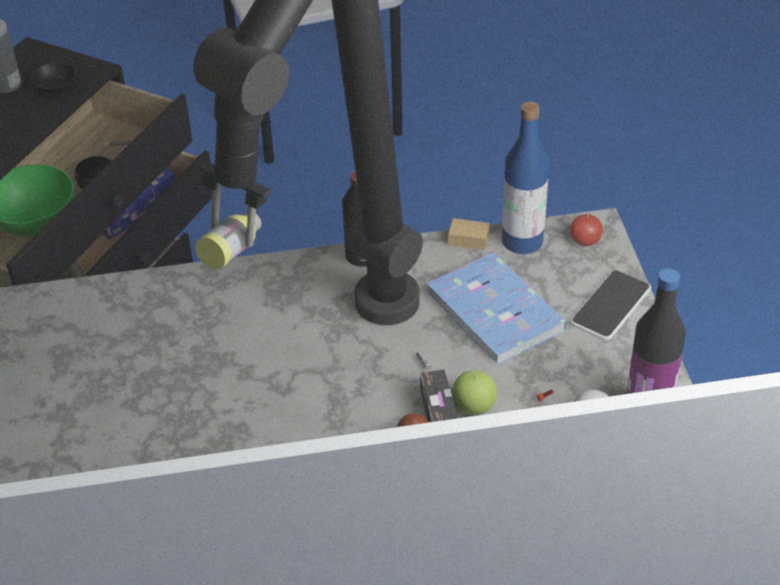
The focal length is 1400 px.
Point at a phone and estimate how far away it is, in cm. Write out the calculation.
Location: (610, 305)
Opposite edges: (595, 291), (627, 318)
Size in pixels = sqrt((627 - 595)^2 + (318 - 291)^2) = 42 px
Actual size: about 7.6 cm
Distance = focal length * actual size / size in pixels = 1400 * 7.6 / 42 = 253.3 cm
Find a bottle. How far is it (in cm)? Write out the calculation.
Location: (525, 187)
Opposite edges: (505, 176), (547, 179)
Size in pixels = sqrt((547 - 505)^2 + (179 - 176)^2) = 42 px
Actual size: about 7.3 cm
Distance = focal length * actual size / size in pixels = 1400 * 7.3 / 42 = 243.3 cm
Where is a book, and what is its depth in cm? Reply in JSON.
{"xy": [496, 308], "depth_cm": 240.4}
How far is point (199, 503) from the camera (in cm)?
165.9
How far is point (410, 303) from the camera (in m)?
2.400
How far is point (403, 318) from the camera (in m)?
2.404
